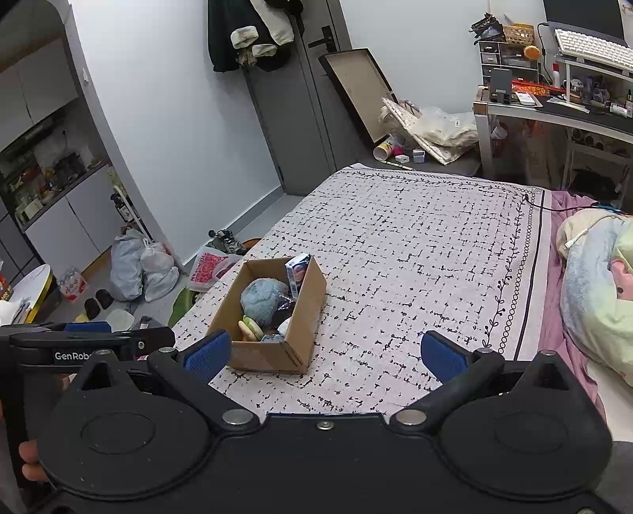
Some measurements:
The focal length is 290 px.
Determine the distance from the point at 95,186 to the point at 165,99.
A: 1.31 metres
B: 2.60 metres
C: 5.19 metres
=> A
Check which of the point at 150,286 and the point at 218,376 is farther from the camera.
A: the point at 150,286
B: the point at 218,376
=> A
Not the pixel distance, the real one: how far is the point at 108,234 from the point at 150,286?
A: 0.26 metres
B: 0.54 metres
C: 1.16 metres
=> C
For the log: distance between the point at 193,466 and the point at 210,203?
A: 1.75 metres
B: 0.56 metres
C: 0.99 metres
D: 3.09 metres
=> A
